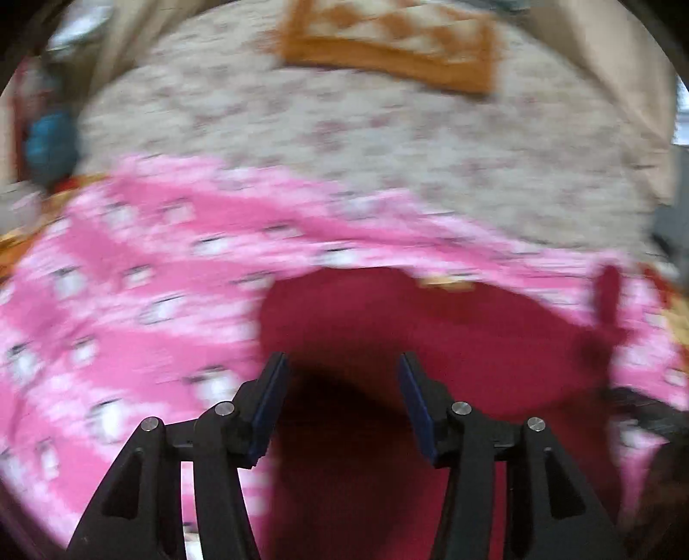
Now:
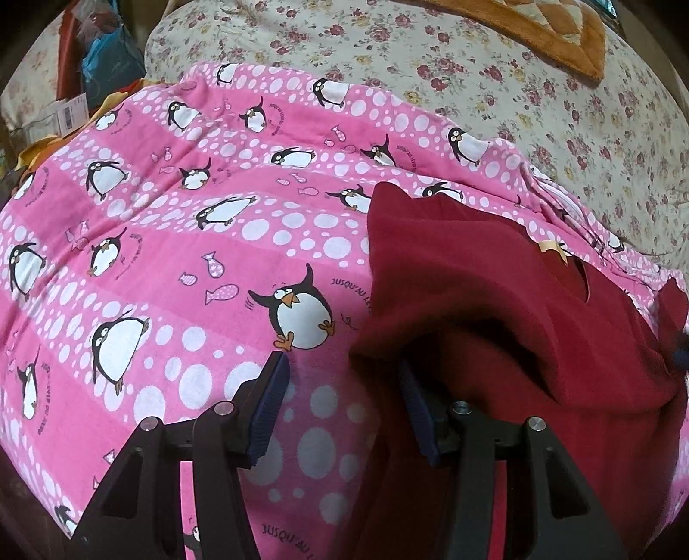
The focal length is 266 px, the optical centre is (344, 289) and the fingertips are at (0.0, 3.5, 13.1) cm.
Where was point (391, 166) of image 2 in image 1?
[292, 239]
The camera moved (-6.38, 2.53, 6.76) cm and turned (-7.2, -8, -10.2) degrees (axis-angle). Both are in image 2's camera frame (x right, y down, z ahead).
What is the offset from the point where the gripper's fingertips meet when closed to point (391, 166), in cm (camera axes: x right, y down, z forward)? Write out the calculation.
In image 1: (292, 239)
Lens distortion: too large to triangulate
Estimated depth ≈ 30.2 cm
Right of the camera ≈ 5.8 cm
Down from the camera ≈ -15.2 cm
Offset = (right, down, depth) - fingertips = (5.8, -15.2, 30.2) - (0.0, 3.5, 13.1) = (5.8, -18.7, 17.1) cm
Is that point where the fingertips would close? no
